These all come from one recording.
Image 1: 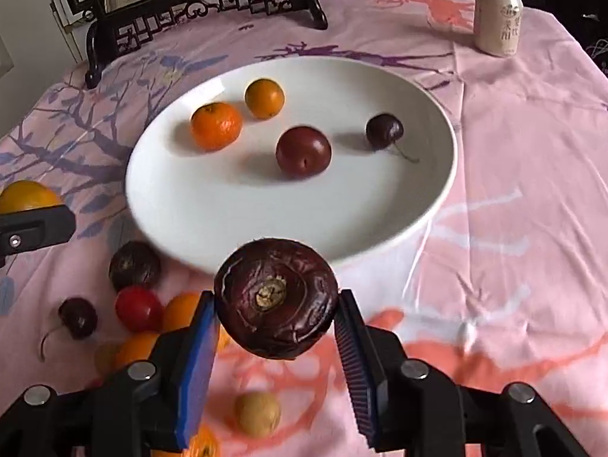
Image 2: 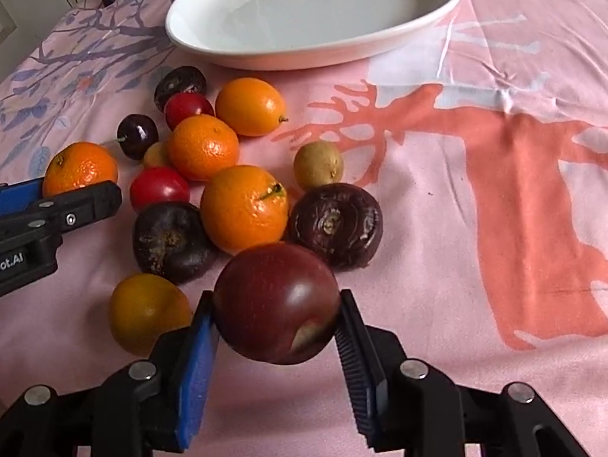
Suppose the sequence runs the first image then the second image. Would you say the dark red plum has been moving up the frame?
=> no
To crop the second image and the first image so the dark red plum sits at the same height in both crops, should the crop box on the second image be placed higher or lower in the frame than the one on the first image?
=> lower
